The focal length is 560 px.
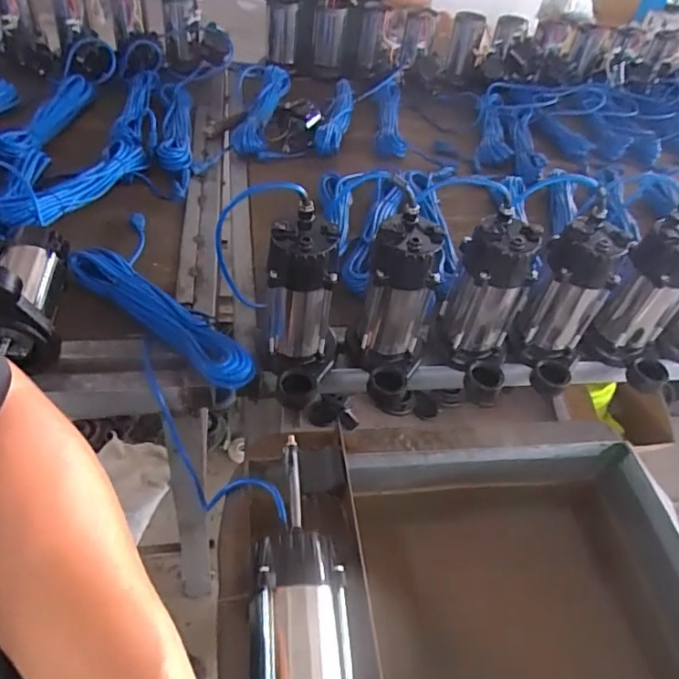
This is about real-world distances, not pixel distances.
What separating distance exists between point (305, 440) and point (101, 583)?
0.47 meters

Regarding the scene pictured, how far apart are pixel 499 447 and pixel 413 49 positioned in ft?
3.79

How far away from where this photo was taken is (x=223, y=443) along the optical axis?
5.240ft

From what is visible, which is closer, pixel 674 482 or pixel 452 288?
pixel 452 288

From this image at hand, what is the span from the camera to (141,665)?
26.6cm

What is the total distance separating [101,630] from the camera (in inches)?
10.81

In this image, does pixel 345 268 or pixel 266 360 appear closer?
pixel 266 360

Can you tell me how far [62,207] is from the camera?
0.97 m

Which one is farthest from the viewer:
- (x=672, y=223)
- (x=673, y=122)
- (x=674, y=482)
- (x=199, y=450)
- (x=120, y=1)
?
(x=674, y=482)

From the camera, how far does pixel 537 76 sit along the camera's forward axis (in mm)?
1526

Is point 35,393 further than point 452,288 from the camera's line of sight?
No

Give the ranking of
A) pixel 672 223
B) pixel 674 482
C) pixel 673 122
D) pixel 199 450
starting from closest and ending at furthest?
pixel 672 223 < pixel 199 450 < pixel 673 122 < pixel 674 482

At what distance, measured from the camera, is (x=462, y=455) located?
0.79m

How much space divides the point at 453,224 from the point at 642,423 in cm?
111.4

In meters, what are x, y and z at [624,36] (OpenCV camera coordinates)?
(0.774, -0.823, 1.509)

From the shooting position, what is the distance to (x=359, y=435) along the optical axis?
75.9 centimetres

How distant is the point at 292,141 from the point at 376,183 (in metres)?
0.27

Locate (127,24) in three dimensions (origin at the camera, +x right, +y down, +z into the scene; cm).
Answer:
(-50.6, -75.2, 132.6)

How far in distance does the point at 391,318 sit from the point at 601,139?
93.2 cm

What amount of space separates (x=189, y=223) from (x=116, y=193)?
144 mm

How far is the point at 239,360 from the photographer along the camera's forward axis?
2.507ft

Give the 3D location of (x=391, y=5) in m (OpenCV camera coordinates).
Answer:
(0.137, -0.874, 1.453)

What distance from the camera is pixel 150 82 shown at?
1267 millimetres
